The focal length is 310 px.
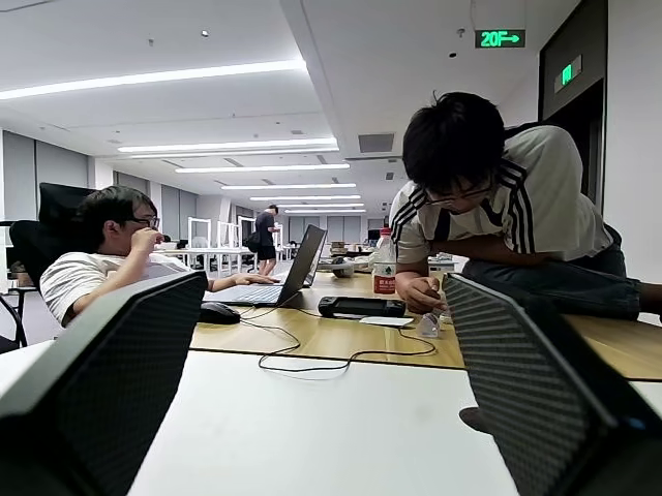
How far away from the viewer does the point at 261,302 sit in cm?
83.4

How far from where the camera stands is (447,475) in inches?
8.93

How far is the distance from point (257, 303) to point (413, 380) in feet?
1.79

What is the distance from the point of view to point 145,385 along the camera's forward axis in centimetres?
6.7

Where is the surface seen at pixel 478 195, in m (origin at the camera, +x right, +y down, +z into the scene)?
(0.338, -0.159, 0.722)

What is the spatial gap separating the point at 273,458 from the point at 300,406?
3.11 inches

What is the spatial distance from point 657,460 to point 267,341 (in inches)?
20.96

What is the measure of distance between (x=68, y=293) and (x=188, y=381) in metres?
0.62

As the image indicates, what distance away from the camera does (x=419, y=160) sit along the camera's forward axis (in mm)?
690

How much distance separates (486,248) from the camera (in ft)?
2.88

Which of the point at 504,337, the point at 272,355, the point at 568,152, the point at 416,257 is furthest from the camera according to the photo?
the point at 416,257

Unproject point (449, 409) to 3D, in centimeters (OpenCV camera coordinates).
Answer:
(11.8, 14.5, 31.4)

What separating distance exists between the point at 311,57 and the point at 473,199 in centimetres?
245.9

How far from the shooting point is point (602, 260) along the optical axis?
0.92 m

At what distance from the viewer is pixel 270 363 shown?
0.44m

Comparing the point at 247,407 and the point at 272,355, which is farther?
the point at 272,355

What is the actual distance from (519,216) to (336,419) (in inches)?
27.90

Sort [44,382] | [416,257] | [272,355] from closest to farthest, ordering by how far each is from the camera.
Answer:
[44,382]
[272,355]
[416,257]

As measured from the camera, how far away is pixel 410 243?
964 mm

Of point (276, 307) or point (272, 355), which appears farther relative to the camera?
point (276, 307)

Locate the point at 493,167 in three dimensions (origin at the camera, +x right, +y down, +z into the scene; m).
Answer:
(0.351, -0.210, 0.678)

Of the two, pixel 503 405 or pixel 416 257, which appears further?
pixel 416 257

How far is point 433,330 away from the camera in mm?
569
